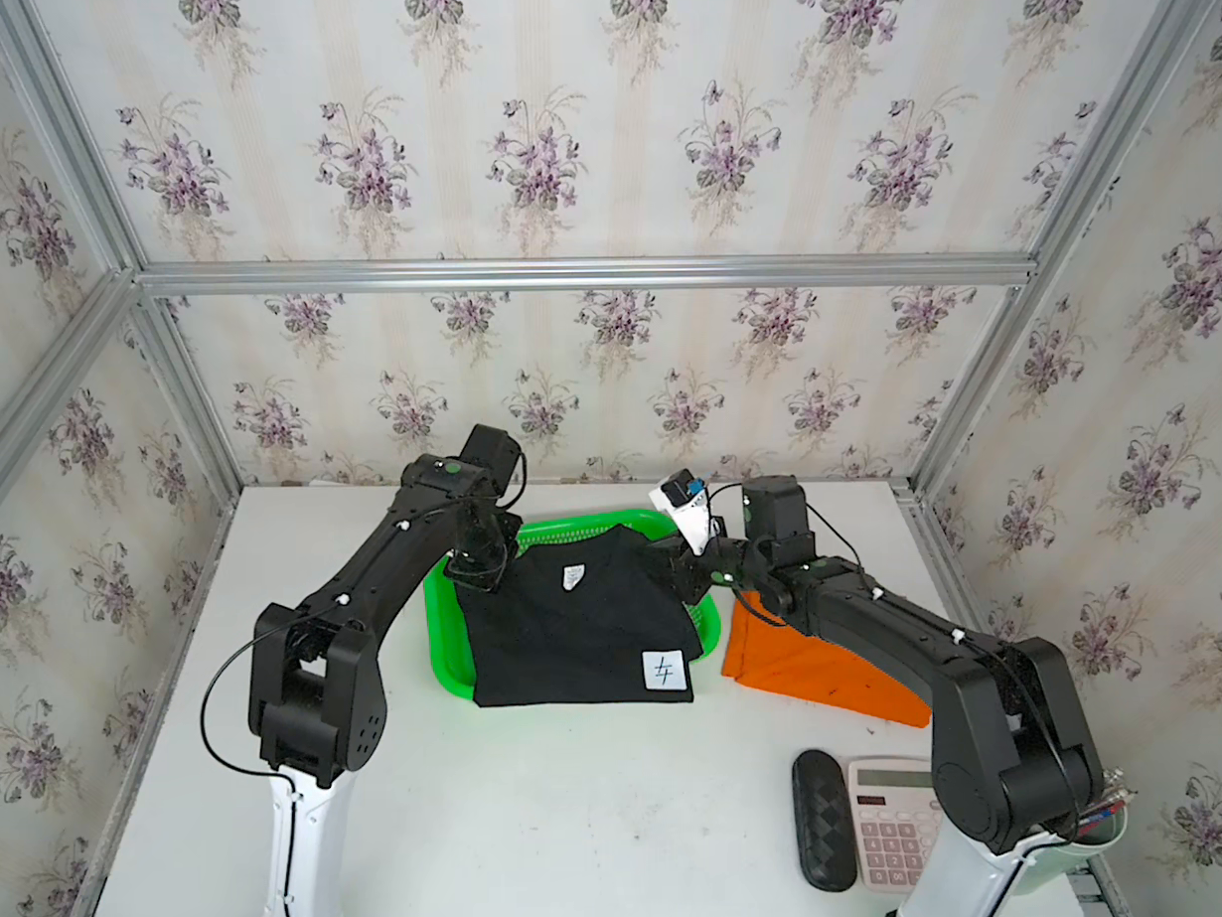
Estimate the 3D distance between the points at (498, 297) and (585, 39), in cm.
33.3
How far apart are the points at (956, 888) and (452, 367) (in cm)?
90.2
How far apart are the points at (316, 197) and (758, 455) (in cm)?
78.1
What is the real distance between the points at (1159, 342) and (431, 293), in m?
0.891
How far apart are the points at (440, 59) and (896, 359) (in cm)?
75.4
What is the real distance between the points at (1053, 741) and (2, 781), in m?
0.970
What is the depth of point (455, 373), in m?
1.119
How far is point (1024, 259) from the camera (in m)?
0.963
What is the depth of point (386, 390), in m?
1.144
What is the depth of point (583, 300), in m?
1.036
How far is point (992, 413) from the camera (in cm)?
110.7
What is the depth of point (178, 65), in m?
0.794
